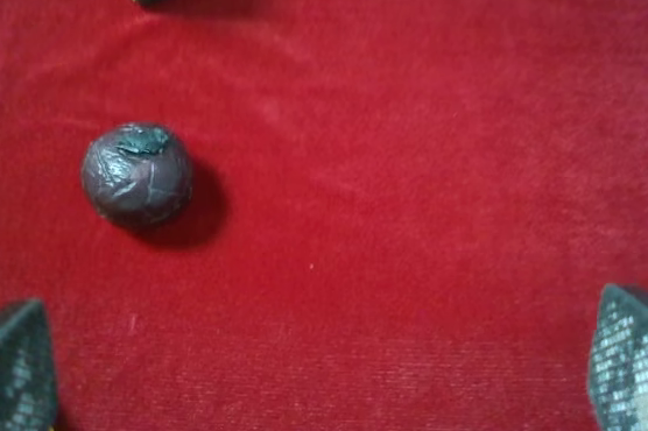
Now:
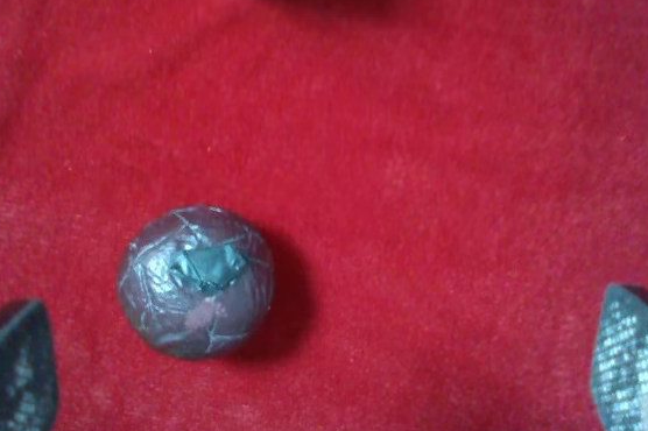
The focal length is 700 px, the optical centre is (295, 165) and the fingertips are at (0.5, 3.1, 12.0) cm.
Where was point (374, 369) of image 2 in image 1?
[275, 242]
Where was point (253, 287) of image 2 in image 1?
[176, 157]
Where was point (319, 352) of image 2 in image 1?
[234, 234]
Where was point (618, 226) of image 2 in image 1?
[424, 118]
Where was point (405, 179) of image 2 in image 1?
[278, 111]
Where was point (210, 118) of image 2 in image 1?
[139, 91]
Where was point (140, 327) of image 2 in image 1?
[98, 191]
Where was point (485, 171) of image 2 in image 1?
[332, 98]
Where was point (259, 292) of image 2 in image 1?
[181, 161]
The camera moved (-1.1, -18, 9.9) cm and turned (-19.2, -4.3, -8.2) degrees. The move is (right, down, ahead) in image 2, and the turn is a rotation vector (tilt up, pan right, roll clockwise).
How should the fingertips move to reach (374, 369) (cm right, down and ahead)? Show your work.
In image 1: (275, 242)
Lens distortion: small
Corrected for the turn = (275, 242) rotated by (19.2, 4.3, 8.2) degrees = (334, 5)
Parallax in y = 5 − 369 = -364 px
Pixels from centre = 5 − 165 = -160 px
Depth = (focal length × move down − pixels from centre × move ahead) ÷ parallax = (700 × (-18) − (-160) × 9.9) ÷ (-364) = (-12600 − (-1584)) ÷ (-364) = -11016 ÷ (-364) = 30.3 cm
Right of the camera = (x − centre x) × depth ÷ focal length = (374 − 295) × 30.3 ÷ 700 = 3.4 cm
Down from the camera = (y − centre y) × depth ÷ focal length = (369 − 165) × 30.3 ÷ 700 = 8.8 cm
From the fingertips = (right, down, depth) − fingertips = (3.4, 8.8, 30.3) − (0.5, 3.1, 12.0) = (2.9, 5.7, 18.3) cm
Between the fingers? no
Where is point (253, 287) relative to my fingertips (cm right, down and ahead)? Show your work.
In image 1: (176, 157)
Lens distortion: small
Corrected for the turn = (176, 157) rotated by (19.2, 4.3, 8.2) degrees = (244, -100)
Parallax in y = -100 − 287 = -387 px
Pixels from centre = -100 − 165 = -265 px
Depth = (focal length × move down − pixels from centre × move ahead) ÷ parallax = (700 × (-18) − (-265) × 9.9) ÷ (-387) = (-12600 − (-2623.5)) ÷ (-387) = -9976.5 ÷ (-387) = 25.8 cm
Right of the camera = (x − centre x) × depth ÷ focal length = (253 − 295) × 25.8 ÷ 700 = -1.5 cm
Down from the camera = (y − centre y) × depth ÷ focal length = (287 − 165) × 25.8 ÷ 700 = 4.5 cm
From the fingertips = (right, down, depth) − fingertips = (-1.5, 4.5, 25.8) − (0.5, 3.1, 12.0) = (-2.0, 1.4, 13.8) cm
Between the fingers? no
